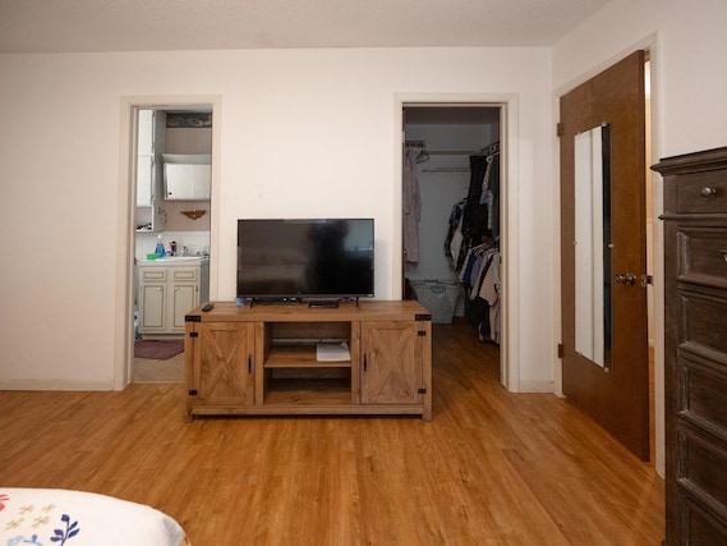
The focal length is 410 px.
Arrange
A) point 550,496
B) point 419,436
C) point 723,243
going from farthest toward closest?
point 419,436 → point 550,496 → point 723,243

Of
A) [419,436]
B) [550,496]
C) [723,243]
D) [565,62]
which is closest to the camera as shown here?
[723,243]

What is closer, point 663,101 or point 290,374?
point 663,101

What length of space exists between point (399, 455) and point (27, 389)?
2.76 metres

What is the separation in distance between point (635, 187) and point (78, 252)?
3549mm

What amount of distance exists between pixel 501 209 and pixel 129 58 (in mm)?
2875

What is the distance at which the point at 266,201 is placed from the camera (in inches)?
114

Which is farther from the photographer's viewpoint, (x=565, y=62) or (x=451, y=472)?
(x=565, y=62)

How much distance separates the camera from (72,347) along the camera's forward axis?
3014 millimetres

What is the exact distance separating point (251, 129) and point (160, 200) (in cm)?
244

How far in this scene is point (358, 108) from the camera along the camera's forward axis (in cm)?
288

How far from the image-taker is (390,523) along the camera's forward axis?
60.0 inches

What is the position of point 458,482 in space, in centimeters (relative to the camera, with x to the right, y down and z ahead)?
(42, 92, 178)

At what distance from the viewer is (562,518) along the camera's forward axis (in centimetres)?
153

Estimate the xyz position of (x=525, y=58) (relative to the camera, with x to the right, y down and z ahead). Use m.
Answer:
(1.15, -1.51, 2.84)

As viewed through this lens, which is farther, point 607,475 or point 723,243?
point 607,475

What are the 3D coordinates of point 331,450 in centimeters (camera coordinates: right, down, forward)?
(-16, 90, 208)

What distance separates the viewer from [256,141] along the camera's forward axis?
2918 millimetres

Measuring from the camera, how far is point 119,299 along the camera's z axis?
2.98 m

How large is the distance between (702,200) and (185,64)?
3.15m

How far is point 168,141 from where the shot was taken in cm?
485

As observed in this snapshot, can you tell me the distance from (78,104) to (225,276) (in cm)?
163

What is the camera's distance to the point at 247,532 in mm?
1495
